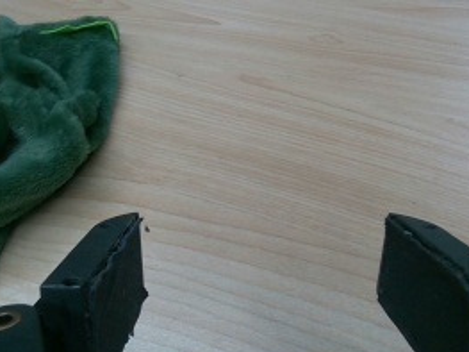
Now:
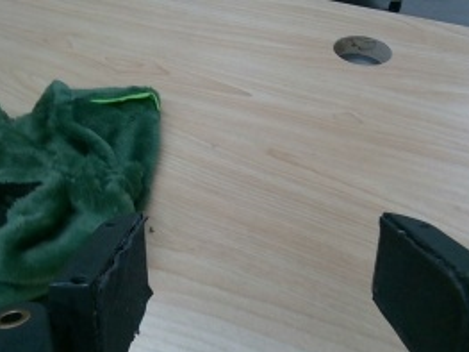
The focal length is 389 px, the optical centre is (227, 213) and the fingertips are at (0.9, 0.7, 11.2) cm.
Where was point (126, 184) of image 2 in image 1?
[75, 108]
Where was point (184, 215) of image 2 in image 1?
[147, 146]
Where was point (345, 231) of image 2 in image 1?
[326, 151]
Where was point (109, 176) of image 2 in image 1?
[57, 102]
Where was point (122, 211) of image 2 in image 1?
[68, 134]
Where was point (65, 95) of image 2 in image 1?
[10, 29]
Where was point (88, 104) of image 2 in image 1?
[35, 36]
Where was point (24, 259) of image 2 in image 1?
out of view
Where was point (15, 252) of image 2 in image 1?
out of view
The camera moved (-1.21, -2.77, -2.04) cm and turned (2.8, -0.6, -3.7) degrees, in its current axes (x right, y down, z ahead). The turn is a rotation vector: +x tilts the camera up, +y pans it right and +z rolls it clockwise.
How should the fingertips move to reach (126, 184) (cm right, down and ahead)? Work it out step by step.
Same point in image 1: (75, 108)
Lens distortion: small
Corrected for the turn = (75, 108) rotated by (-2.8, 0.6, 3.7) degrees = (88, 119)
Shift in y = 119 - 184 = -65 px
Pixels from centre = 119 - 213 = -94 px
Depth = (focal length * move down - pixels from centre * move ahead) / shift = (389 * (-2.77) - (-94) * (-2.04)) / (-65) = (-1077.53 - 191.76) / (-65) = -1269.29 / (-65) = 19.5 cm
Right of the camera = (x - centre x) * depth / focal length = (126 - 227) * 19.5 / 389 = -5.1 cm
Down from the camera = (y - centre y) * depth / focal length = (184 - 213) * 19.5 / 389 = -1.5 cm
Offset = (right, down, depth) - fingertips = (-5.1, -1.5, 19.5) - (0.9, 0.7, 11.2) = (-6.0, -2.2, 8.3) cm
Between the fingers? no
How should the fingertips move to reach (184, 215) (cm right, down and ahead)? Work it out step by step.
Same point in image 1: (147, 146)
Lens distortion: small
Corrected for the turn = (147, 146) rotated by (-2.8, 0.6, 3.7) degrees = (156, 161)
Shift in y = 161 - 215 = -54 px
Pixels from centre = 161 - 213 = -52 px
Depth = (focal length * move down - pixels from centre * move ahead) / shift = (389 * (-2.77) - (-52) * (-2.04)) / (-54) = (-1077.53 - 106.08) / (-54) = -1183.61 / (-54) = 21.9 cm
Right of the camera = (x - centre x) * depth / focal length = (184 - 227) * 21.9 / 389 = -2.4 cm
Down from the camera = (y - centre y) * depth / focal length = (215 - 213) * 21.9 / 389 = 0.1 cm
Offset = (right, down, depth) - fingertips = (-2.4, 0.1, 21.9) - (0.9, 0.7, 11.2) = (-3.3, -0.6, 10.7) cm
Between the fingers? no
